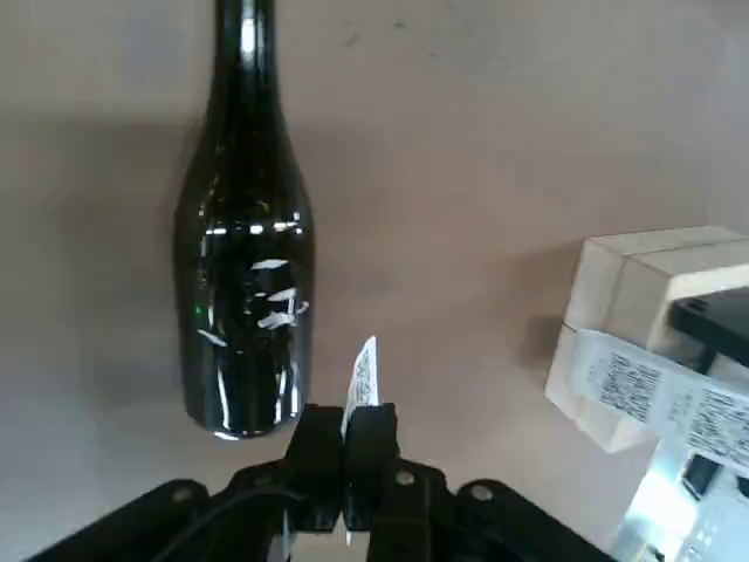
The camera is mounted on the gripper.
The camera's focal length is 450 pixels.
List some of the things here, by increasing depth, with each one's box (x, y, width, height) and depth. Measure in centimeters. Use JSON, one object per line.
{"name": "dark glass bottle", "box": [173, 0, 141, 439], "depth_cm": 25.2}
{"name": "wooden block", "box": [545, 226, 204, 226], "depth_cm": 41.6}

